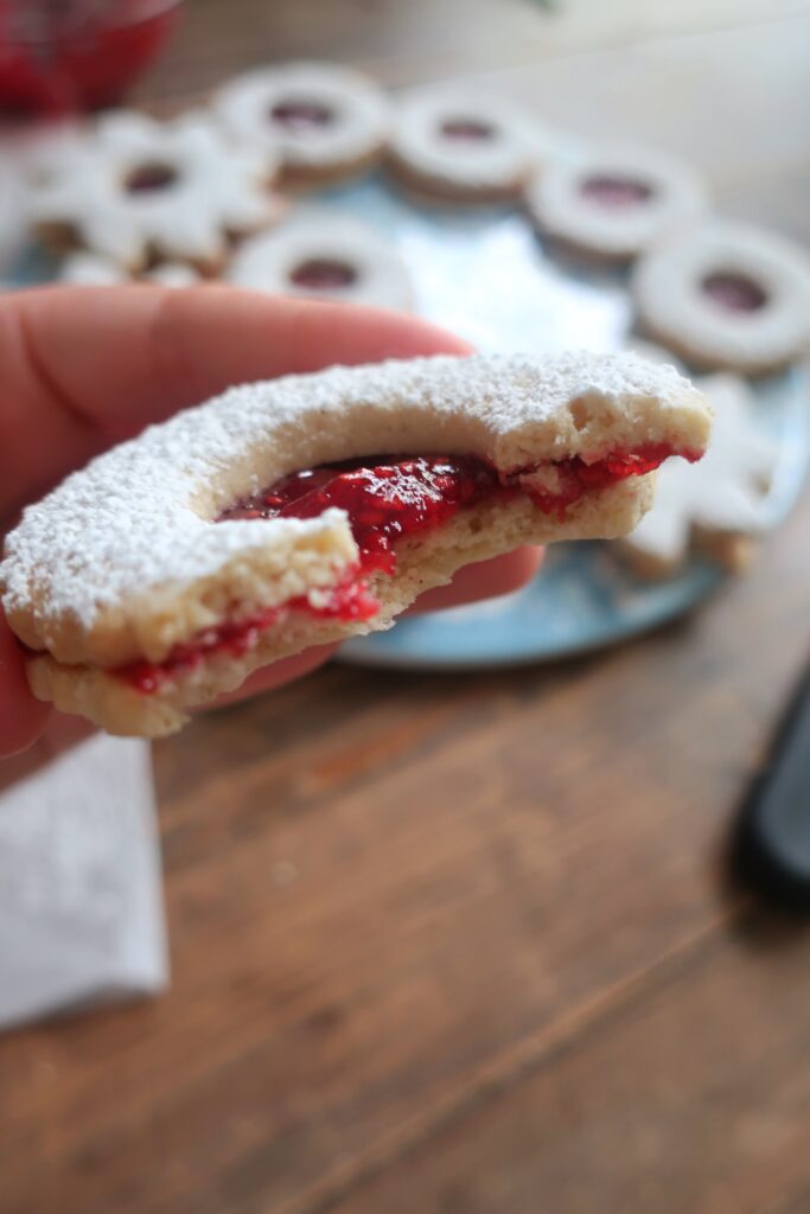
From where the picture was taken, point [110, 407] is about twelve inches away.
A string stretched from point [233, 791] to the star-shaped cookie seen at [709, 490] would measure five inches.
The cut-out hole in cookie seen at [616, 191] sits eighteen inches from the camera.
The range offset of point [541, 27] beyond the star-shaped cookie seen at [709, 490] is seven inches.
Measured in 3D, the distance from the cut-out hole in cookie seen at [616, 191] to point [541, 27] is five inches.
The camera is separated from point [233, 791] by twelve inches.
